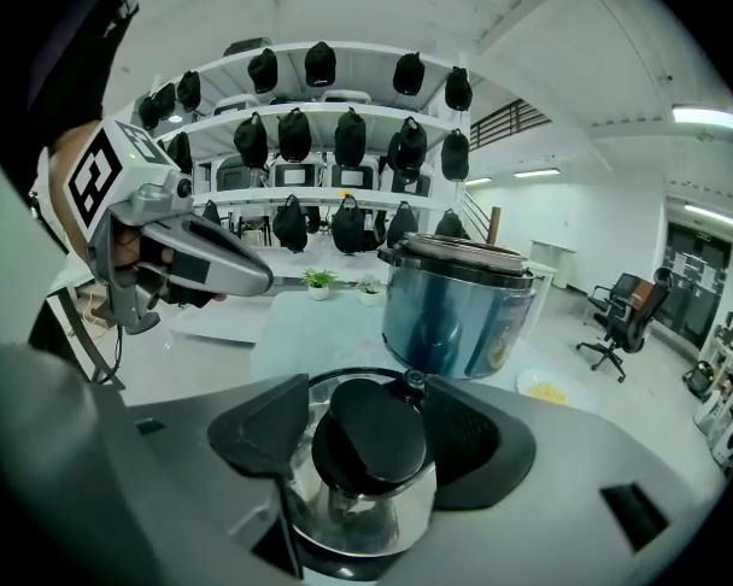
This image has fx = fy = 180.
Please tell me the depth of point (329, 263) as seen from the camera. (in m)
1.053 m

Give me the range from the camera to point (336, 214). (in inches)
30.4 in

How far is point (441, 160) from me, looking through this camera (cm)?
74.2 cm

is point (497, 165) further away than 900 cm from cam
no

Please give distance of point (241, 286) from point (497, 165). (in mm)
5944 mm

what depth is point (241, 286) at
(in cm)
12.4 cm

